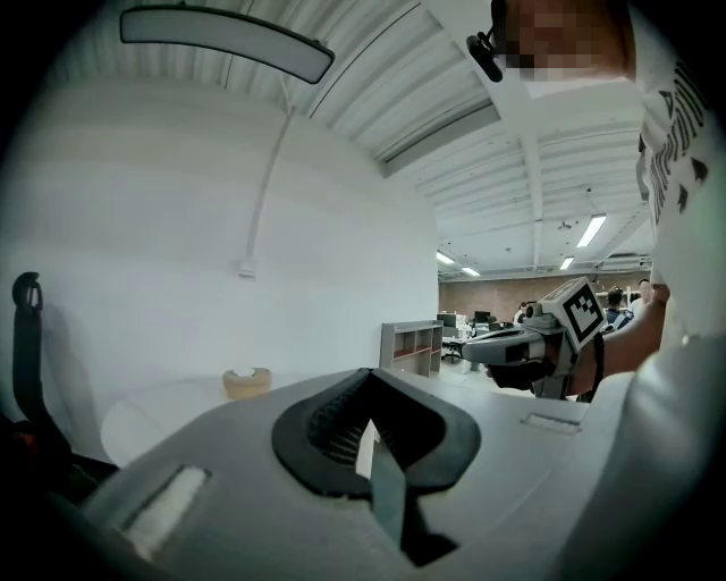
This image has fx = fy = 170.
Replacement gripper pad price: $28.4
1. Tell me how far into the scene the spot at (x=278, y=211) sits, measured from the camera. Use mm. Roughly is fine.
about 915 millimetres
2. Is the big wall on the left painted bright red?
No, it's white.
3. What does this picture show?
A fisheye view from a gripper shows a white-walled office with desks and people in the background, and a person close by on the right beside a second gripper-like device.
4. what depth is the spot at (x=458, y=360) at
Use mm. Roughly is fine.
about 3776 millimetres
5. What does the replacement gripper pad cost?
$28.4
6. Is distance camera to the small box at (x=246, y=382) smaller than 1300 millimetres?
yep
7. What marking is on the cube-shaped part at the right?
It has a black-and-white square marker pattern.
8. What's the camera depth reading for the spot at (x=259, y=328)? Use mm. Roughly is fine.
about 839 millimetres
